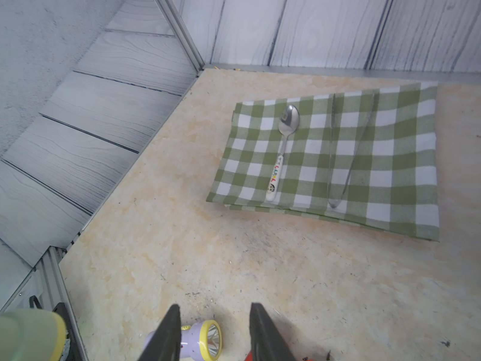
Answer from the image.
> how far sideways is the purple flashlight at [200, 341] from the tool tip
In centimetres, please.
Roughly 2.3 centimetres left.
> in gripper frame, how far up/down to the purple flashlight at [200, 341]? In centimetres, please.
It's 19.5 centimetres down in the gripper's frame.
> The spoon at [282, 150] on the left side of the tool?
No.
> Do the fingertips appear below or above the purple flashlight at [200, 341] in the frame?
In the frame, the fingertips are above the purple flashlight at [200, 341].
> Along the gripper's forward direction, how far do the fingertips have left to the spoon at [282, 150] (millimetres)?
It's 291 millimetres.
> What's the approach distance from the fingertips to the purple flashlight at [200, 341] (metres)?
Approximately 0.095 metres.
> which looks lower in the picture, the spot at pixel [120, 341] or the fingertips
In the picture, the spot at pixel [120, 341] appears lower than the fingertips.
